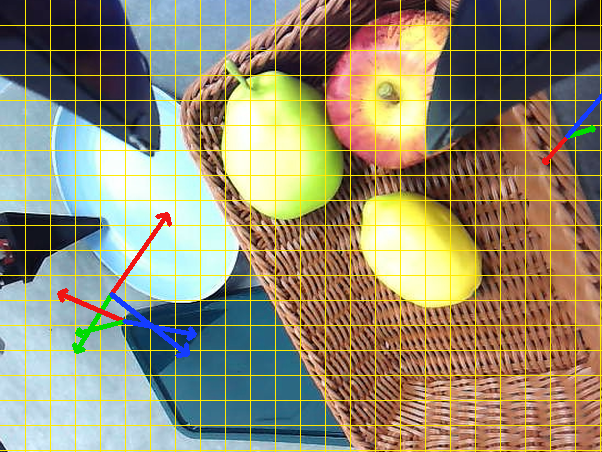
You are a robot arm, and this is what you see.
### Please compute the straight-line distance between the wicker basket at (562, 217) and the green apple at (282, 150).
about 5.4 inches

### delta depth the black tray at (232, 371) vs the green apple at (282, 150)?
about 8.7 inches

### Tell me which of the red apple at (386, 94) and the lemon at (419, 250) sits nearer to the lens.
the red apple

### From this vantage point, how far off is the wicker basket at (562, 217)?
about 9.1 inches

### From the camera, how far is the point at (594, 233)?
about 9.1 inches

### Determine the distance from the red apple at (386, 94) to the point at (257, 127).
about 2.6 inches

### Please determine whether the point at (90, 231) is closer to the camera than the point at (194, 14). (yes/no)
no

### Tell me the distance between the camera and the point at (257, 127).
about 10.2 inches

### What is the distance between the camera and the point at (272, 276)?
about 12.9 inches

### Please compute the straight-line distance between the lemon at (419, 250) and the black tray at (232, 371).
about 11.0 inches

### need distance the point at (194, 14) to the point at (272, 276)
about 11.0 inches

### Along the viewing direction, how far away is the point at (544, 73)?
about 3.0 inches

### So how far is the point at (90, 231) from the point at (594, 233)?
about 15.6 inches

